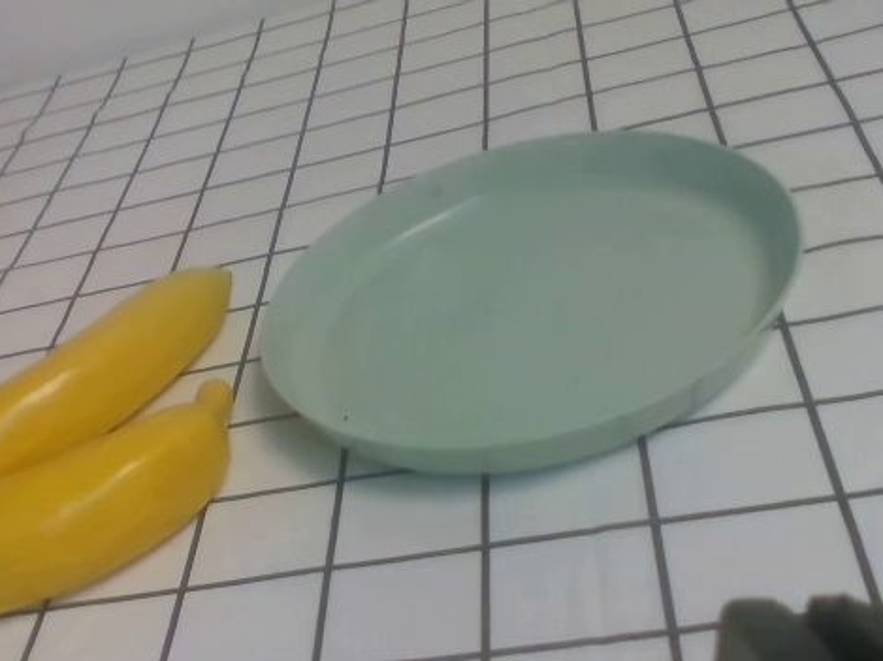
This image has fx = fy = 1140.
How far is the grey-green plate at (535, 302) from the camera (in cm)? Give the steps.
Physical size ≈ 18.2 cm
Opposite edges: (269, 377), (799, 232)
Apparent size = √((799 - 269)² + (377 - 232)²) = 549 px
Distance = focal length · physical size / apparent size = 1140 · 18.2 / 549 = 37.8 cm
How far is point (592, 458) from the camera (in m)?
0.34
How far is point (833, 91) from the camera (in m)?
0.46
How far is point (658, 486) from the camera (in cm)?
33.0
